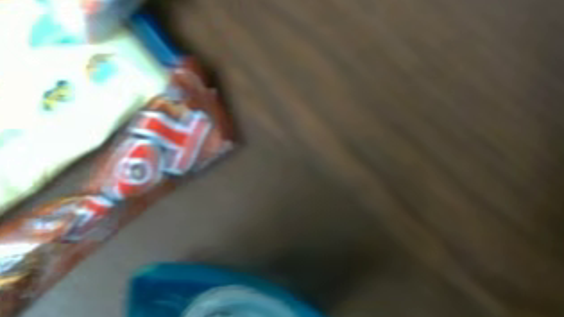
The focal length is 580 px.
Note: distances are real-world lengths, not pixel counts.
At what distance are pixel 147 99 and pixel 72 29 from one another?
0.047 meters

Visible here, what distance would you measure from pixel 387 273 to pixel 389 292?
1.0 centimetres

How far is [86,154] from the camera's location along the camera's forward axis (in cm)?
29.7

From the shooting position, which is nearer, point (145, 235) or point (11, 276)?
point (11, 276)

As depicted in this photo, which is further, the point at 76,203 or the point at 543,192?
the point at 543,192

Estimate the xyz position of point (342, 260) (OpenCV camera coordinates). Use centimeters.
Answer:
(3.1, 5.3, 30.1)

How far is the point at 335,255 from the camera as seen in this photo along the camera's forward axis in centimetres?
30.1

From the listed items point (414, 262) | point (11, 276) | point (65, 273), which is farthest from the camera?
point (414, 262)

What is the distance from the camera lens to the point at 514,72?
0.336 metres

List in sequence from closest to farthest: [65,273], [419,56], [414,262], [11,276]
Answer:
1. [11,276]
2. [65,273]
3. [414,262]
4. [419,56]

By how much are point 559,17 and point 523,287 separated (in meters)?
0.152

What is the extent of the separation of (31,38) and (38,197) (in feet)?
0.259

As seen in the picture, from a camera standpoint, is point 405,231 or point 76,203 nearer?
point 76,203

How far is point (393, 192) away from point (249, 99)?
9.0cm

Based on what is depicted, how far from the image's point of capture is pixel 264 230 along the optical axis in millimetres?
299

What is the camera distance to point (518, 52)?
1.112ft

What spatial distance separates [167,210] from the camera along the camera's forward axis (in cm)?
29.5

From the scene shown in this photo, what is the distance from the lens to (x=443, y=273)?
0.307 m

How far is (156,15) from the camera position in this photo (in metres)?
0.317

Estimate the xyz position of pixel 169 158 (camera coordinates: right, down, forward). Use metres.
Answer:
(-0.054, 0.000, 0.276)

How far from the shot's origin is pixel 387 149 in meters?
0.317

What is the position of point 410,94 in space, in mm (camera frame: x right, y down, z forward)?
(68, -34, 326)

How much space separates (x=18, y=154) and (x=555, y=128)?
0.919ft
